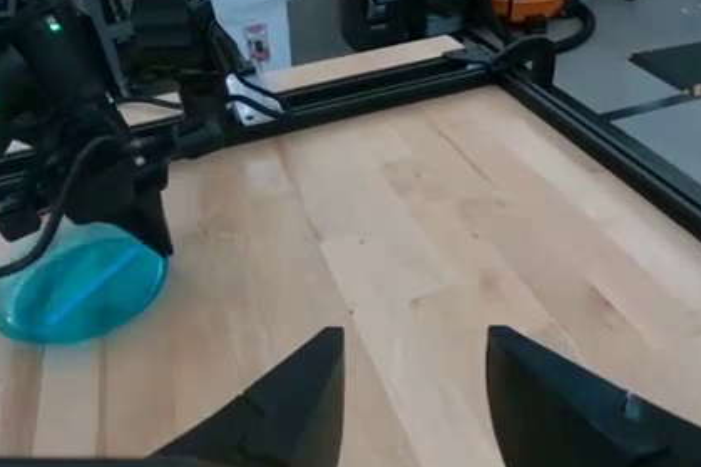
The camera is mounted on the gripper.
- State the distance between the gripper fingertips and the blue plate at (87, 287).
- 40.7 centimeters
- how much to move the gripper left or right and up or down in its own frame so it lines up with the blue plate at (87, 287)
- left by 23.4 centimeters / down by 12.5 centimeters
